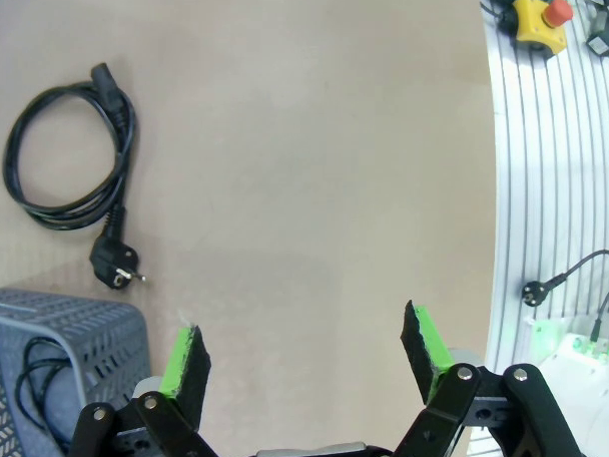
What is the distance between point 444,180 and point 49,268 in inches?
14.72

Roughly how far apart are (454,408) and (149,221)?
27.7 centimetres

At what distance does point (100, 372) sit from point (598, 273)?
0.654m

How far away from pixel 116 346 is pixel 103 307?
5.2 cm

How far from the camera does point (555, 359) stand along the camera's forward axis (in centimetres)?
42.0

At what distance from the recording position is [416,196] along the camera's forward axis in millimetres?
296

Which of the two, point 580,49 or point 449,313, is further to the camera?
point 580,49

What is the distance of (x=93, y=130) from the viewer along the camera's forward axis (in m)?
0.289

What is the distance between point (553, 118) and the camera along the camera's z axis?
445mm

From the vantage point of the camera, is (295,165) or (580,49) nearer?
(295,165)

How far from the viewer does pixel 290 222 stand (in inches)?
11.55

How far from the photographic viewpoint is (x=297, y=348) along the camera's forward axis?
0.294 meters

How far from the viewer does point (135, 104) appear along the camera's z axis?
29.0 centimetres

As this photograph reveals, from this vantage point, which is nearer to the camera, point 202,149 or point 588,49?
point 202,149

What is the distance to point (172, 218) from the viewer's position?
0.955 feet

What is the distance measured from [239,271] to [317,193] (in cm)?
8.9

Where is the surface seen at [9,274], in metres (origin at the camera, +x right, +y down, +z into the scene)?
(-0.307, 0.046, 0.288)

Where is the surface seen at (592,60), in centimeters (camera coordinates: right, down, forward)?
(50.6, -30.1, 44.6)

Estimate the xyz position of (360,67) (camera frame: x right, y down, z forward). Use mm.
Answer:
(48, -140, 294)

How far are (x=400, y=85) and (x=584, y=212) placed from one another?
0.395 meters

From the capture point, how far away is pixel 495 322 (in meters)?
0.445
